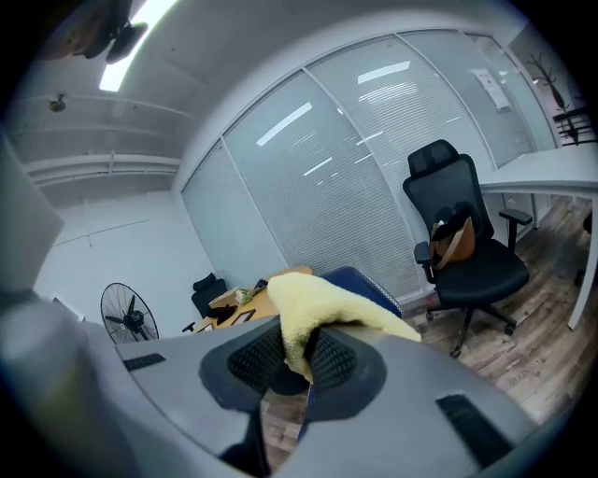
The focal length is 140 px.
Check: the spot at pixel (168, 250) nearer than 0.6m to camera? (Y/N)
N.
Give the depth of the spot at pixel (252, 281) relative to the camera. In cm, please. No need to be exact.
Depth: 151cm.
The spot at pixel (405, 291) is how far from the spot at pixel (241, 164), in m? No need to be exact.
Close to 1.88m.
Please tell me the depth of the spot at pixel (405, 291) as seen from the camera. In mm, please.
Maybe 1012mm.
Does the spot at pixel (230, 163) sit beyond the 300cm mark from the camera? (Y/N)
N.
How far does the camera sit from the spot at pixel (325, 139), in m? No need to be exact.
Looks like 0.91m.
